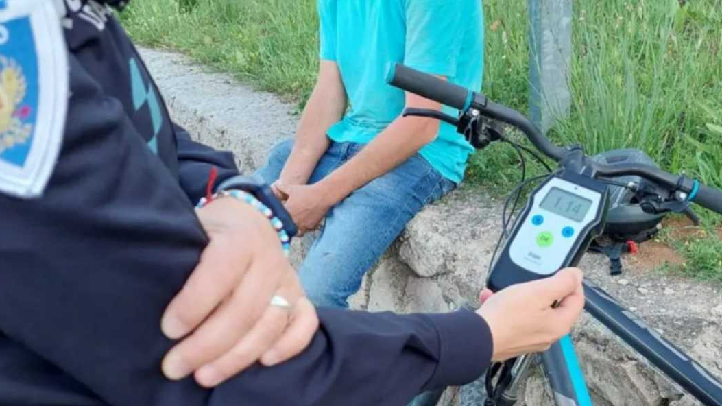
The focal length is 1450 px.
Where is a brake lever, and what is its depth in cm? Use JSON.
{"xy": [465, 125], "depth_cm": 187.4}
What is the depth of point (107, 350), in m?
1.261
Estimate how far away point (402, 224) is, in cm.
261.9
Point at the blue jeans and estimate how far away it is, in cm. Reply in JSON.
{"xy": [354, 246], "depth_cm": 252.7}
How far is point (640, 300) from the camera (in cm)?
227.8
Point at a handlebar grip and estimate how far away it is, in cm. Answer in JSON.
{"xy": [429, 87], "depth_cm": 182.6}
